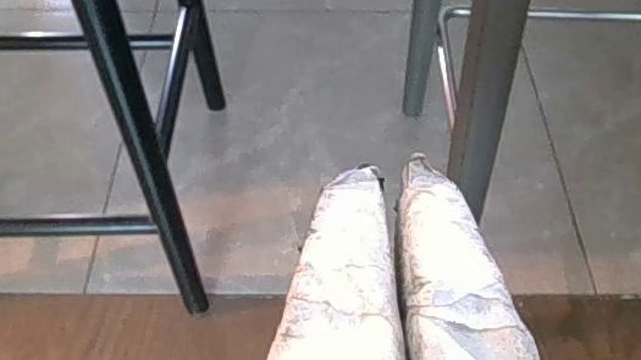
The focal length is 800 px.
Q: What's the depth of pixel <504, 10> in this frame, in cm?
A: About 59.8 cm.
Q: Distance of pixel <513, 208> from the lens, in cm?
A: About 93.6 cm.
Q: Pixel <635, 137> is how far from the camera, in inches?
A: About 40.0 in.
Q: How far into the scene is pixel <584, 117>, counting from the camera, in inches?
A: About 41.3 in.
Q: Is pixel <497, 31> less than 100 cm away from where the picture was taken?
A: Yes.
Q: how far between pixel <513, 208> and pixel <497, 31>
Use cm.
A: About 36.8 cm.
